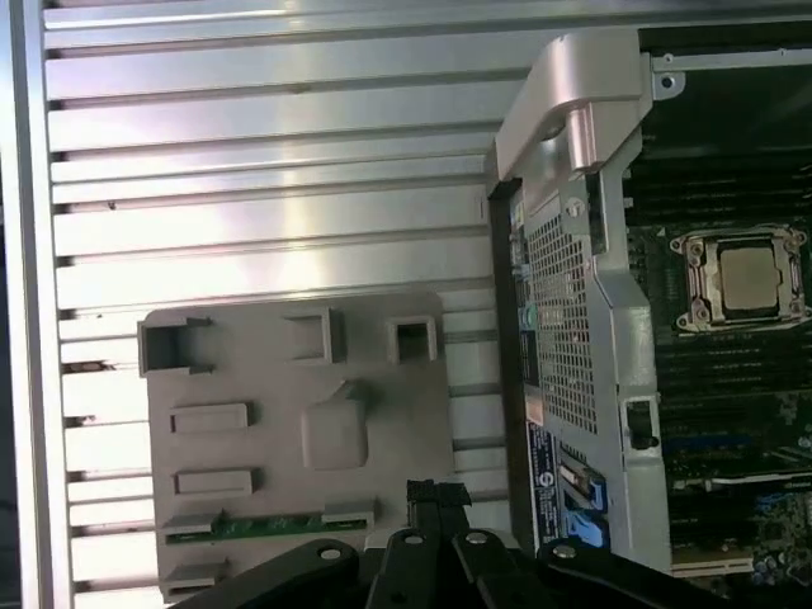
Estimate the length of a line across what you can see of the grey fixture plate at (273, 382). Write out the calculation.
True span ≈ 21.6 cm
Edge pixels: (152, 453), (451, 427)
Span in pixels = √((451 - 152)² + (453 - 427)²) = 300 px
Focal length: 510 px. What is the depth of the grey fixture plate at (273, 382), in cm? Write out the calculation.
Distance = focal length × true span / span in pixels = 510 × 21.6 / 300 = 36.7 cm
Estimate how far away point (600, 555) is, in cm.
10.7
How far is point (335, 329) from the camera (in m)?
0.346
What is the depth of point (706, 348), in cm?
35.9
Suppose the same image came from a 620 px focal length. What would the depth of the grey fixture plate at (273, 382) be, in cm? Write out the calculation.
Distance = focal length × true span / span in pixels = 620 × 21.6 / 300 = 44.6 cm
